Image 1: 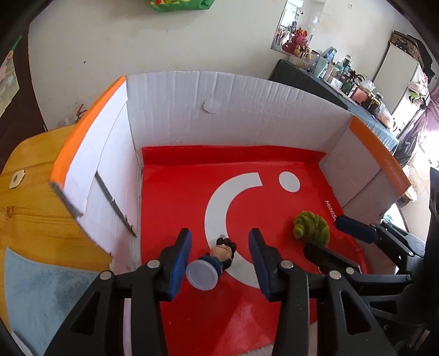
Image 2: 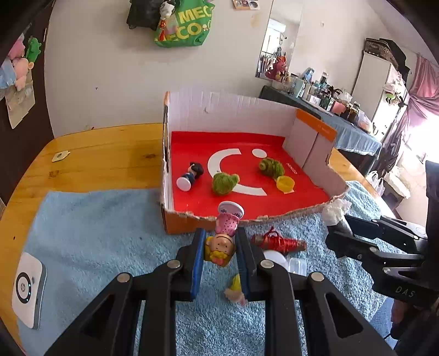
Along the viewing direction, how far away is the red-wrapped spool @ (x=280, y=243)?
7.0 inches.
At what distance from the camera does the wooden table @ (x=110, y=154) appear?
11.1 inches.
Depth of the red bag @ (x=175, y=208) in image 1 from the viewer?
6.3 inches.
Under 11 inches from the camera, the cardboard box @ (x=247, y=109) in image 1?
Yes.
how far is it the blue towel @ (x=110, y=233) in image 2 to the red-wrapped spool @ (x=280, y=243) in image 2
7.9 inches.
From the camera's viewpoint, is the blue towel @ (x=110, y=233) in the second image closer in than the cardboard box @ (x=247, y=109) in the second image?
Yes.
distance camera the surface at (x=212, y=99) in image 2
11.0 inches.
